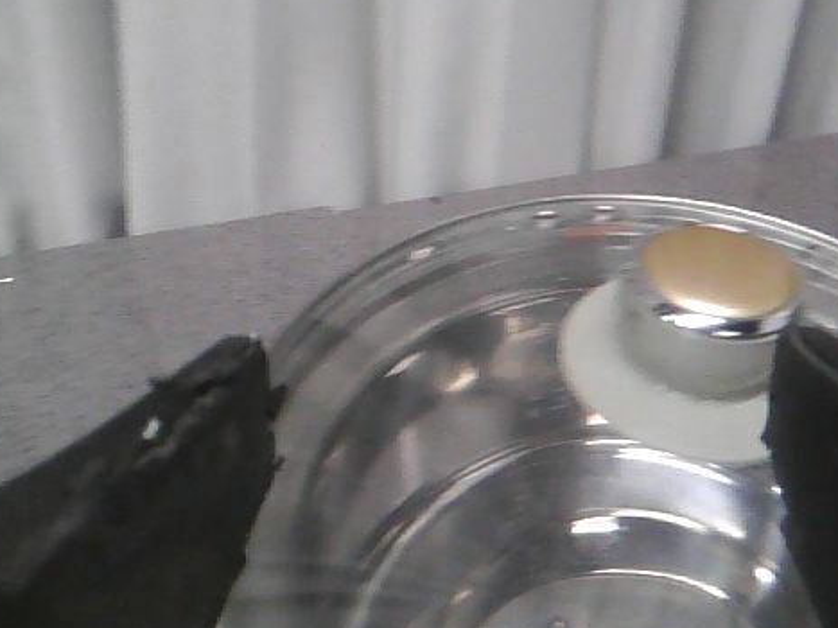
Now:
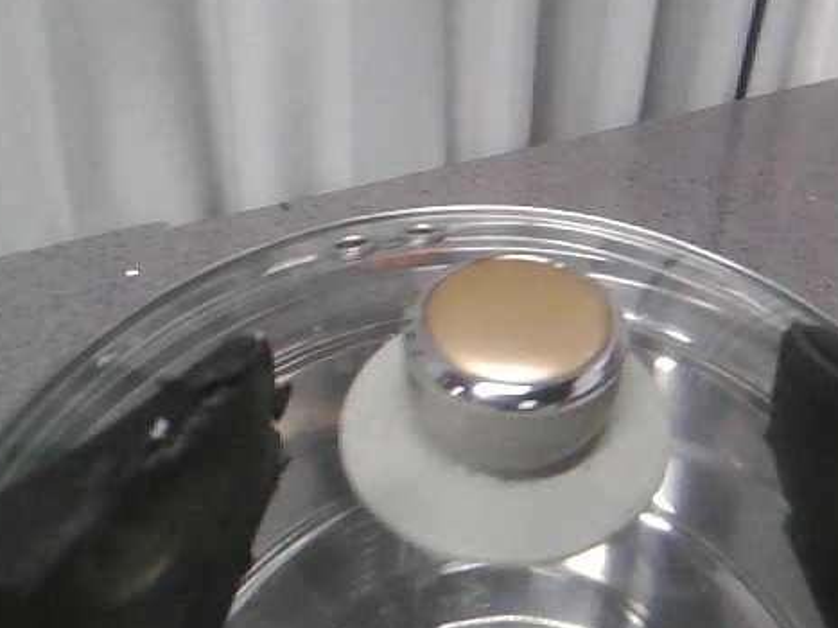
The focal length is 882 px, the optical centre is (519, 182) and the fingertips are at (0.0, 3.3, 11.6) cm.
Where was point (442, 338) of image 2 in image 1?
[659, 278]
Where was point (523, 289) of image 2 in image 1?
[723, 249]
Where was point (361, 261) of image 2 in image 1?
[554, 231]
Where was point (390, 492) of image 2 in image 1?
[605, 399]
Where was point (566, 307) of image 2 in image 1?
[757, 265]
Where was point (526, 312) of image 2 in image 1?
[725, 266]
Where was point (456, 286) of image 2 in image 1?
[668, 241]
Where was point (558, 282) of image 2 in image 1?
[751, 246]
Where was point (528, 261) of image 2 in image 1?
[725, 229]
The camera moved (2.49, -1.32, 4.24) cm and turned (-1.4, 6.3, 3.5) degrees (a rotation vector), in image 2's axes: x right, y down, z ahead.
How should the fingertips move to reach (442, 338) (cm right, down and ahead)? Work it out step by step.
Same point in image 1: (659, 278)
Lens distortion: small
Without the rotation = (659, 278) rotated by (1.4, -6.3, -3.5) degrees = (566, 250)
Parallax in x = 566 - 442 = 124 px
Pixels from centre = 566 - 519 = 47 px
Depth = (focal length * move right - pixels from centre * move ahead) / parallax = (882 * 2.49 - 47 * 4.24) / 124 = (2196.18 - 199.28) / 124 = 1996.9 / 124 = 16.1 cm
Right of the camera = (x - centre x) * depth / focal length = (442 - 519) * 16.1 / 882 = -1.4 cm
Down from the camera = (y - centre y) * depth / focal length = (338 - 182) * 16.1 / 882 = 2.8 cm
From the fingertips = (right, down, depth) - fingertips = (-1.4, 2.8, 16.1) - (0.0, 3.3, 11.6) = (-1.4, -0.5, 4.5) cm
Would closing now pinch that exact spot? no
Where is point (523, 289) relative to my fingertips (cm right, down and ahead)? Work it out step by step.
Same point in image 1: (723, 249)
Lens distortion: small
Without the rotation = (723, 249) rotated by (1.4, -6.3, -3.5) degrees = (626, 217)
Parallax in x = 626 - 523 = 103 px
Pixels from centre = 626 - 519 = 107 px
Depth = (focal length * move right - pixels from centre * move ahead) / parallax = (882 * 2.49 - 107 * 4.24) / 103 = (2196.18 - 453.68) / 103 = 1742.5 / 103 = 16.9 cm
Right of the camera = (x - centre x) * depth / focal length = (523 - 519) * 16.9 / 882 = 0.1 cm
Down from the camera = (y - centre y) * depth / focal length = (289 - 182) * 16.9 / 882 = 2.1 cm
From the fingertips = (right, down, depth) - fingertips = (0.1, 2.1, 16.9) - (0.0, 3.3, 11.6) = (0.1, -1.2, 5.3) cm
Would closing now pinch that exact spot? no
